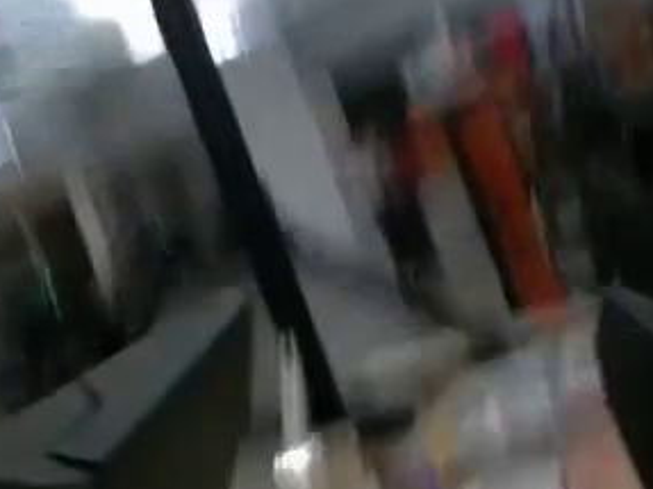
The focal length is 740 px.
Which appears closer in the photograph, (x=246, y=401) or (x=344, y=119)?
(x=246, y=401)

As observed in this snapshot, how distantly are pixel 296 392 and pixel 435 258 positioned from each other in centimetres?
223.8

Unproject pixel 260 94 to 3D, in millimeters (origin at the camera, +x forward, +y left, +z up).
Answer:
(3341, 299, 685)

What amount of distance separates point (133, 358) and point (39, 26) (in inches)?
133.40

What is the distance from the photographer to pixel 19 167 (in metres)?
3.177

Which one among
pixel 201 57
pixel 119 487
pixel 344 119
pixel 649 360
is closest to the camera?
pixel 119 487

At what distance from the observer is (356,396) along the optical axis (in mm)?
851

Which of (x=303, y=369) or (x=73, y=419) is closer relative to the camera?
(x=73, y=419)

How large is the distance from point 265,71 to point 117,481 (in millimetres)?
3367

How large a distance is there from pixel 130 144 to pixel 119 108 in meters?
0.164

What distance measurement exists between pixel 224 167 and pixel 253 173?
0.105 feet

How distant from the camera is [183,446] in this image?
7.8cm

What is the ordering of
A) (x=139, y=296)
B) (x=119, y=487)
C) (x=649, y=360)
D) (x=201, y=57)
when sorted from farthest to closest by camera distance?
(x=139, y=296), (x=201, y=57), (x=649, y=360), (x=119, y=487)

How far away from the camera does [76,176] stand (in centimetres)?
320.7

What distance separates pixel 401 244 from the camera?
10.189 ft

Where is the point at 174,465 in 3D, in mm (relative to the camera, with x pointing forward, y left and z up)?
(77, 15, -22)

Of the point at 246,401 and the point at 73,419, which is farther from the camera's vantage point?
the point at 246,401

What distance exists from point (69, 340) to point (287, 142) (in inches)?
101.96

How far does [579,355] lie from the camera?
667 mm

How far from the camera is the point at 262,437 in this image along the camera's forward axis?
0.919 m

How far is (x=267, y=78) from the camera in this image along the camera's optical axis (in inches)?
131.01

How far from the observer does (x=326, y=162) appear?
10.859ft

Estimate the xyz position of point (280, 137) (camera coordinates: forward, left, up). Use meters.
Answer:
(3.339, 0.204, 0.487)
